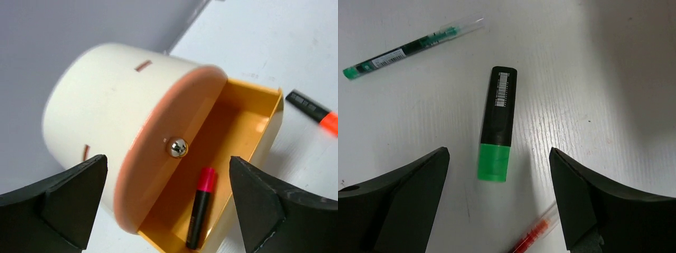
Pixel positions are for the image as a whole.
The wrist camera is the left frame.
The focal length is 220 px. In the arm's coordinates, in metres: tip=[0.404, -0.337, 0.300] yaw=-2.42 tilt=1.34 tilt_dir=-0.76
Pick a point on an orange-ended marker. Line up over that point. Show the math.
Orange-ended marker: at (319, 113)
Going straight down, the gripper lands at: (219, 199)
Offset right in the picture ≈ 0.164 m
Offset up in the picture ≈ 0.143 m
Picture right, in the arm's axes = (cos(yaw), sin(yaw)) = (cos(-2.42), sin(-2.42)) = (-0.751, -0.661)
Picture up, in the arm's axes = (-sin(yaw), cos(yaw)) = (0.661, -0.751)
Move = offset right * picture right + offset up * picture up = 0.164 * (-0.751, -0.661) + 0.143 * (0.661, -0.751) = (-0.029, -0.216) m
Goal = tip + move = (0.404, -0.337) + (-0.029, -0.216) = (0.375, -0.553) m
Length of the move = sqrt((-0.029)^2 + (-0.216)^2) = 0.218 m
Lined up already (within 0.02 m)? 0.218 >= 0.02, so no
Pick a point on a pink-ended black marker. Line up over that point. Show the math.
Pink-ended black marker: at (200, 207)
Going straight down, the gripper lands at: (219, 199)
Offset right in the picture ≈ -0.025 m
Offset up in the picture ≈ -0.010 m
Picture right, in the arm's axes = (cos(yaw), sin(yaw)) = (cos(-2.42), sin(-2.42)) = (-0.751, -0.661)
Picture up, in the arm's axes = (-sin(yaw), cos(yaw)) = (0.661, -0.751)
Move = offset right * picture right + offset up * picture up = -0.025 * (-0.751, -0.661) + (-0.010) * (0.661, -0.751) = (0.012, 0.024) m
Goal = tip + move = (0.404, -0.337) + (0.012, 0.024) = (0.416, -0.313) m
Length of the move = sqrt(0.012^2 + 0.024^2) = 0.027 m
Lined up already (within 0.02 m)? 0.027 >= 0.02, so no
